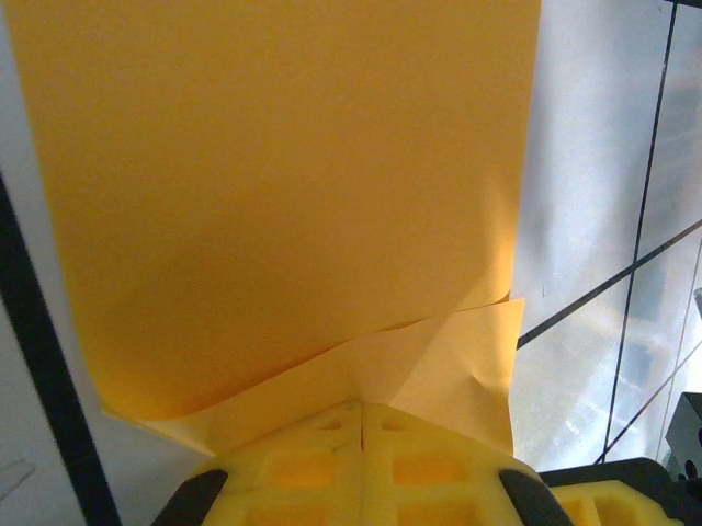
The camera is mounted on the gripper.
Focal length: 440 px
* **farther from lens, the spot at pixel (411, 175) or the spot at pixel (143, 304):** spot at pixel (411, 175)
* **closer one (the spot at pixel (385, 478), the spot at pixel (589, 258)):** spot at pixel (385, 478)
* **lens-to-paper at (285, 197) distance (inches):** 2.8
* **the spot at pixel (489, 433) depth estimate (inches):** 5.1
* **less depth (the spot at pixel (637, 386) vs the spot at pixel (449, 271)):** spot at pixel (449, 271)
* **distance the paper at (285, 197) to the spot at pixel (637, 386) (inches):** 9.4
